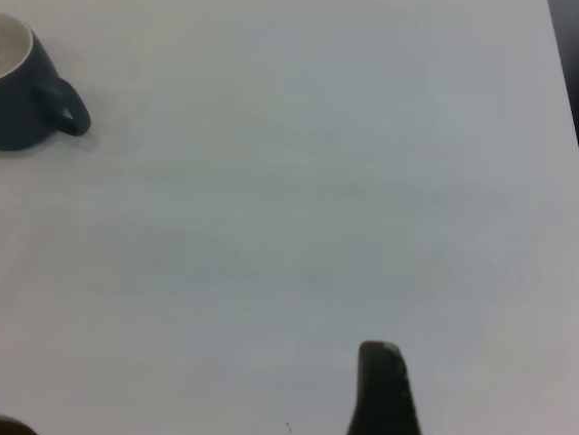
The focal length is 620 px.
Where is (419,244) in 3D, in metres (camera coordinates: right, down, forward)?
(0.108, 0.023, 0.523)

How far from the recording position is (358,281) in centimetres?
50.5

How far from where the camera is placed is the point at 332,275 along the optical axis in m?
0.51

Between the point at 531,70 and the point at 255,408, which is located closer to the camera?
the point at 255,408

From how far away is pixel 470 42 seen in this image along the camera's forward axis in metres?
0.63

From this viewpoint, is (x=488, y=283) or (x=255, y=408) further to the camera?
(x=488, y=283)

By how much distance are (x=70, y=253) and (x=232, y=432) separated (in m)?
0.20

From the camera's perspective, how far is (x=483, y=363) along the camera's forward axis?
0.48 meters

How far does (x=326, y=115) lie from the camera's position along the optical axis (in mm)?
584

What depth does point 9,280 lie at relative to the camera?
1.630 ft

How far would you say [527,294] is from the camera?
50.4cm

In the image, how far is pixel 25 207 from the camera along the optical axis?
0.53 meters

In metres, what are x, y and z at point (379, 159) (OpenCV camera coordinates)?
(0.081, -0.052, 0.562)

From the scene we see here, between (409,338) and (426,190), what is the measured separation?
0.446ft

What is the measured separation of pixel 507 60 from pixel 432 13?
91 mm

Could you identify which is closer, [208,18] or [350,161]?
[350,161]

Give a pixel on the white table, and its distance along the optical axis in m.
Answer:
(295, 220), 0.530 m

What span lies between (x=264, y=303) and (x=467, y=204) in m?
0.20

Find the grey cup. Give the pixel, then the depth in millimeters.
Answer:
(0,84), 483 millimeters
